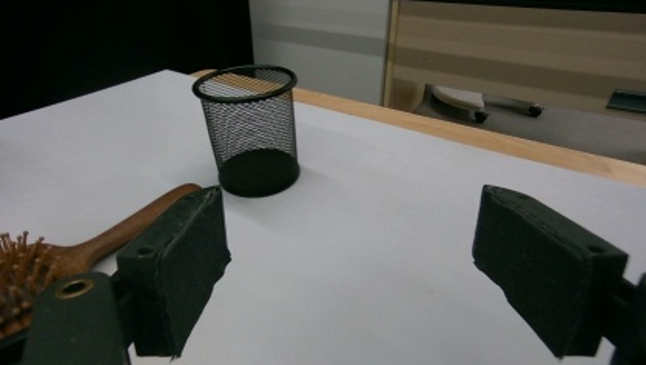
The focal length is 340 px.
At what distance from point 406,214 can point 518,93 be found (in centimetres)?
124.2

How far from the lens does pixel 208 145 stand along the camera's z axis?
0.40 meters

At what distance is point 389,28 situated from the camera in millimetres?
1390

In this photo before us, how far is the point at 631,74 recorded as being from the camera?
3.477 feet

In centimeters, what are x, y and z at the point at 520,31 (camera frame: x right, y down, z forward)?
(68.3, -52.3, 115.3)

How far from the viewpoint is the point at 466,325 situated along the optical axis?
0.21 meters

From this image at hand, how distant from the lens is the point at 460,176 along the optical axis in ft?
1.11

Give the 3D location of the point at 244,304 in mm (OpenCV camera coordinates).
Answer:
(-52, 81, 222)

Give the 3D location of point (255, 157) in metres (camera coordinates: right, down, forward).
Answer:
(-0.060, -0.022, 0.296)

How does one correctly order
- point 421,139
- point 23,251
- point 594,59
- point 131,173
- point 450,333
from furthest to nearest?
point 594,59, point 421,139, point 131,173, point 23,251, point 450,333

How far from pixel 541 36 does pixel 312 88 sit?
994 mm

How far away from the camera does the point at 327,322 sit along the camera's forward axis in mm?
210

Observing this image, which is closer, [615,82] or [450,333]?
[450,333]

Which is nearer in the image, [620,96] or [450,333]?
[450,333]

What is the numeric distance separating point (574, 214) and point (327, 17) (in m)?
1.43

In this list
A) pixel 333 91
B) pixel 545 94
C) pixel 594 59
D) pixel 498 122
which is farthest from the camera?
pixel 498 122

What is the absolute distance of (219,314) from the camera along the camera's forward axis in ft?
0.70

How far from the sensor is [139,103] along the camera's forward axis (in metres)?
0.51

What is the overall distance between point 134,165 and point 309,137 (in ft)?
0.65

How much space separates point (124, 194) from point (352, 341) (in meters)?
0.26

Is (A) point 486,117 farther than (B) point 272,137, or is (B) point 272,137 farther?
(A) point 486,117

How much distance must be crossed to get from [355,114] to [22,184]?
1.330ft

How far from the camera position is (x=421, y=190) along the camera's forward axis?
322mm
